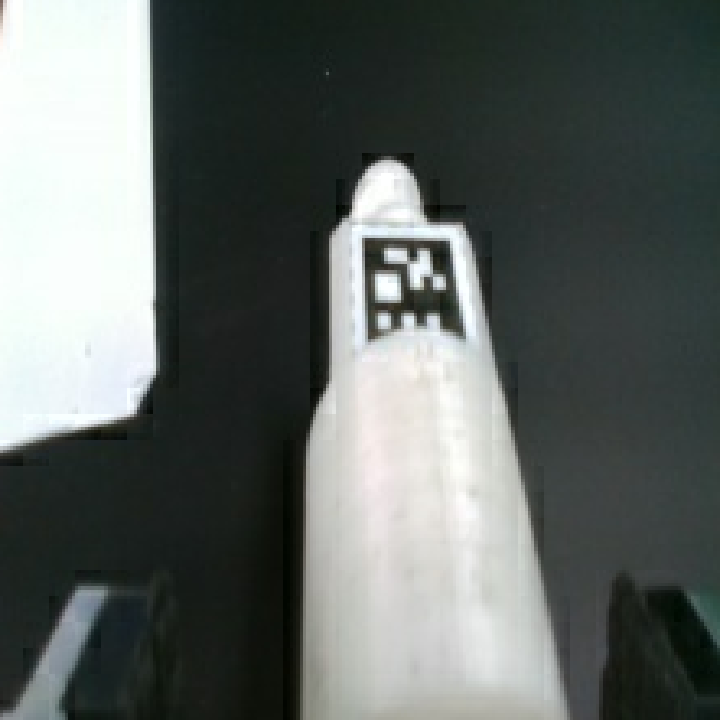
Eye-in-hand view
How far is the point at [40, 193] from me, looking through this camera?
(a) 22 cm (b) 15 cm (c) 10 cm
(b)

I want to know how far the white cylindrical leg located at [415, 454] is from the point at [206, 610].
(a) 12 cm (b) 6 cm
(b)

checking depth order, the white cylindrical leg located at [415, 454] or the point at [281, 50] nearer the camera?
(a) the point at [281, 50] (b) the white cylindrical leg located at [415, 454]
(b)

What's the 3D distance the point at [604, 262] to the point at [40, 193]?
(a) 8 cm (b) 12 cm (c) 17 cm
(c)

If I'm looking through this camera, how far away is the point at [14, 252]?
(a) 14 cm (b) 33 cm (c) 22 cm
(a)

What's the as-the-crow-flies distance from the point at [14, 252] to the point at [281, 50]?
(a) 19 cm (b) 39 cm (c) 79 cm (d) 9 cm
(d)

